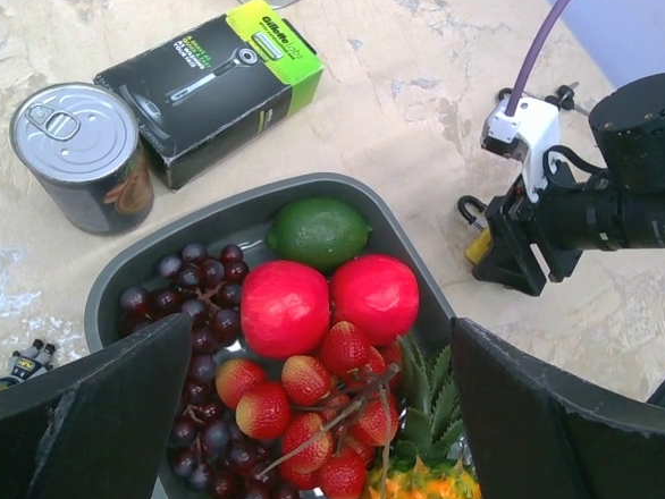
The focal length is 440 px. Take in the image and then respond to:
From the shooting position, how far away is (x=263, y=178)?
435 mm

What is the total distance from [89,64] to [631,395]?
2.158ft

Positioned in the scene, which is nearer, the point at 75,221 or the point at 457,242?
the point at 75,221

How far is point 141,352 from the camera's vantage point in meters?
0.110

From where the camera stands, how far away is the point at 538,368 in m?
0.095

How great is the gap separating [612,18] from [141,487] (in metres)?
0.795

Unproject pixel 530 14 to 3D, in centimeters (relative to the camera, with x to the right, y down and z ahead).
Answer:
(28.4, -33.7, 62.2)

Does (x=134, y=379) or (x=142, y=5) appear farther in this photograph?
(x=142, y=5)

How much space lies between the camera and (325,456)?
30.1cm

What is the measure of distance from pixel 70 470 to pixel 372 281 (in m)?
0.282

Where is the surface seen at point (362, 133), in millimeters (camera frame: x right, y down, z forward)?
(33, -127, 482)

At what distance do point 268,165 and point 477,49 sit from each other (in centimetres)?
33.5

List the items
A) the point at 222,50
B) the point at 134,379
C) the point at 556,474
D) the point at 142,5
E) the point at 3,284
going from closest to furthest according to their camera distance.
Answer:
1. the point at 556,474
2. the point at 134,379
3. the point at 3,284
4. the point at 222,50
5. the point at 142,5

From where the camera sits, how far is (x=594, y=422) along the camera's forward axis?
64 millimetres

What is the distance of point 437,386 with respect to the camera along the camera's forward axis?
34.0 centimetres

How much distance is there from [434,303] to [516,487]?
0.294 meters

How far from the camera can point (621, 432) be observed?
0.188ft

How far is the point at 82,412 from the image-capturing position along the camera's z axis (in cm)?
8.5

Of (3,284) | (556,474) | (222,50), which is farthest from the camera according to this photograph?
(222,50)

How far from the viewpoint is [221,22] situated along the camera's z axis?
16.29 inches

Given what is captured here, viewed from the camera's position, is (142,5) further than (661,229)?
Yes

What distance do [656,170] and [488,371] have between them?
0.818 feet

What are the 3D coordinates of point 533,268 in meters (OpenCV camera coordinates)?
(0.181, 0.017, 0.392)
